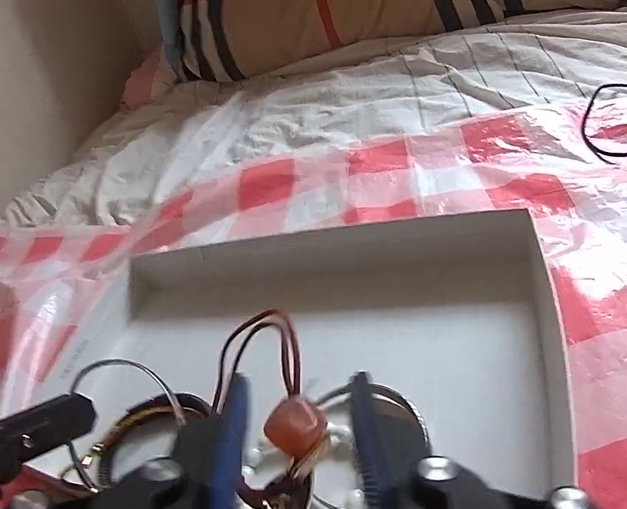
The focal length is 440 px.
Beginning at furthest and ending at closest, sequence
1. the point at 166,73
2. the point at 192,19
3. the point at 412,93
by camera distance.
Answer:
1. the point at 166,73
2. the point at 192,19
3. the point at 412,93

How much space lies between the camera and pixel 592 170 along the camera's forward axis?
0.290 meters

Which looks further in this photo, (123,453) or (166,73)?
(166,73)

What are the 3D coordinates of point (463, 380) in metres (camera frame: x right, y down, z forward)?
(0.072, 0.059, 0.196)

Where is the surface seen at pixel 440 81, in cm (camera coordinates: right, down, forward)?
(17.5, -23.8, 55.4)

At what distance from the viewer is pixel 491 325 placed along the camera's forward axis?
21.5 cm

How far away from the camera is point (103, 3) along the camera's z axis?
3.143 ft

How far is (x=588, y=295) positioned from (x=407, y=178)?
198mm

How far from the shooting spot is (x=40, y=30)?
786 millimetres

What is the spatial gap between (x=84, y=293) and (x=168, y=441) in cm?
18.7

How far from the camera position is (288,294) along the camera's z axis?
284 millimetres

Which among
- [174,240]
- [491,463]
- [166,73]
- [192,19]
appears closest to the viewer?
[491,463]

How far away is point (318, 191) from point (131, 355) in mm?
215

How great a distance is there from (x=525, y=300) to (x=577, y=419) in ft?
0.252

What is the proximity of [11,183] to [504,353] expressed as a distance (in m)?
0.921

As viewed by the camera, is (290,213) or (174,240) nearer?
(290,213)

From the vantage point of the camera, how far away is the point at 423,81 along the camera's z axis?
57.2 cm

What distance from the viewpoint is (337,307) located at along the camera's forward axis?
0.857 feet

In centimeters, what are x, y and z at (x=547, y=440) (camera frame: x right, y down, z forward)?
(10.1, 7.8, 15.7)

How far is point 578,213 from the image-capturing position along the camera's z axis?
25.0 cm

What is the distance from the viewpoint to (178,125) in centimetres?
79.0

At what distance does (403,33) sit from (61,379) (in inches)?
28.66

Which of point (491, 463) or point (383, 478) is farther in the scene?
point (491, 463)
